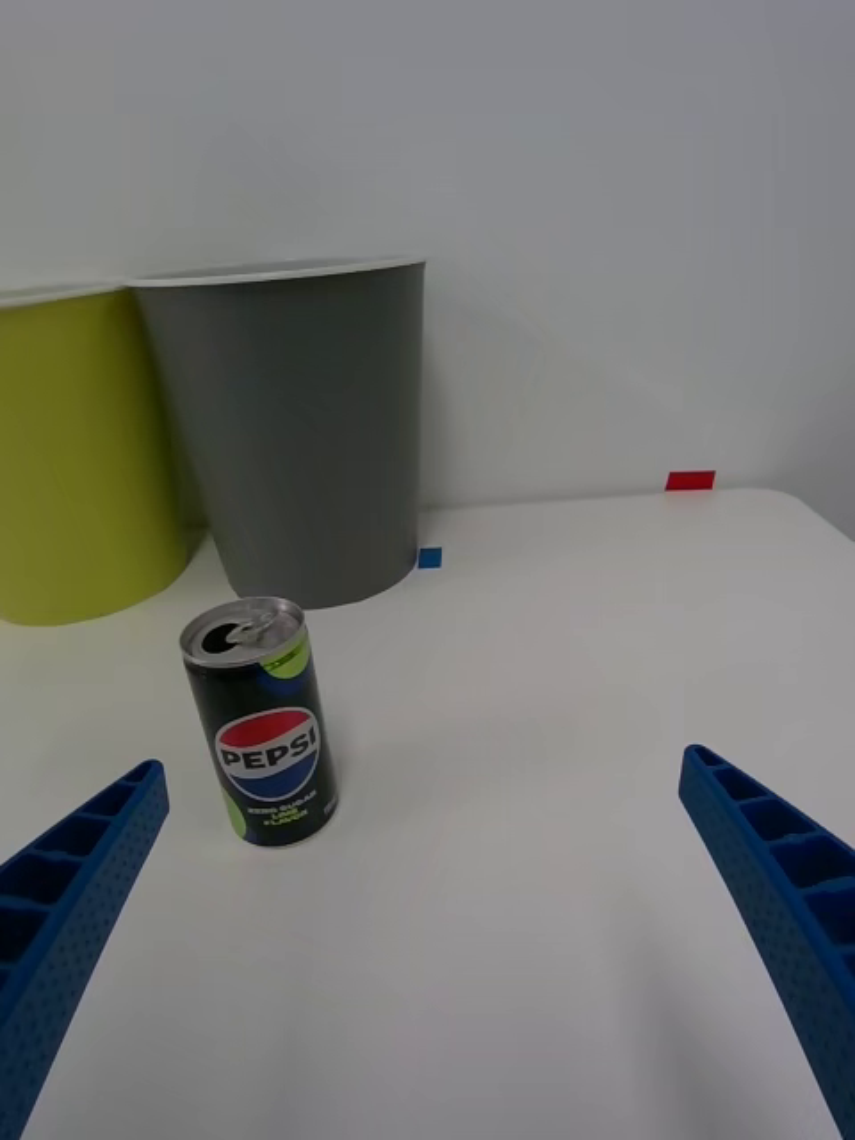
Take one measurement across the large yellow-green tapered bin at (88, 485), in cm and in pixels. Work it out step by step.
Physical size ≈ 23.5 cm
Opposite edges: (93, 287), (93, 617)
Size in the image = 617 - 287 = 330 px
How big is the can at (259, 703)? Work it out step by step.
Physical size ≈ 11.1 cm
Opposite edges: (235, 602), (294, 841)
Size in the image = √((294 - 235)² + (841 - 602)²) = 246 px
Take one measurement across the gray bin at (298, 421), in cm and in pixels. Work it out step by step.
Physical size ≈ 16.2 cm
Opposite edges: (184, 438), (417, 430)
Size in the image = √((417 - 184)² + (438 - 430)²) = 233 px
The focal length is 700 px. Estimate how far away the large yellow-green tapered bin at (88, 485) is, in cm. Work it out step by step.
Depth = focal length × physical size / size in the image = 700 × 23.5 / 330 = 49.8 cm
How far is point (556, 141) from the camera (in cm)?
52.7
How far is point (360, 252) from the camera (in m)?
0.567
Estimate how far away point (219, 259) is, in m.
0.571
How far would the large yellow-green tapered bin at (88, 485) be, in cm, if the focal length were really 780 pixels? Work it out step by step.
Depth = focal length × physical size / size in the image = 780 × 23.5 / 330 = 55.5 cm
